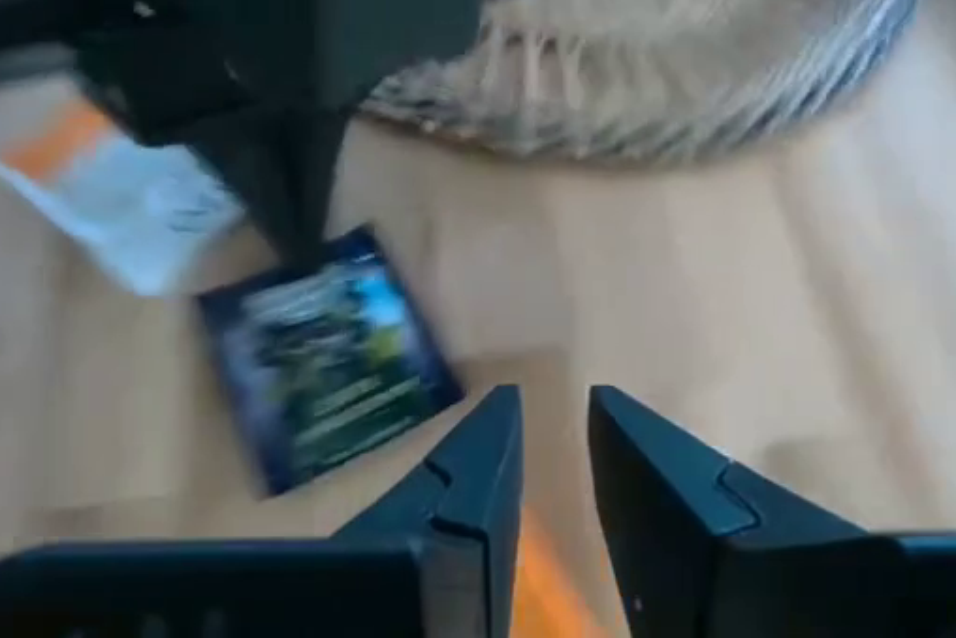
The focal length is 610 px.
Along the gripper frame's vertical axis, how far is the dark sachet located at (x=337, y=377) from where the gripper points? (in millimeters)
It's 32 mm down in the gripper's frame.
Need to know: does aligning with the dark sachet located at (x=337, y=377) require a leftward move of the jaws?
Yes.
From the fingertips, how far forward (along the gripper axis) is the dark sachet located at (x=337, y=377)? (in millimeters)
About 75 mm, forward only.
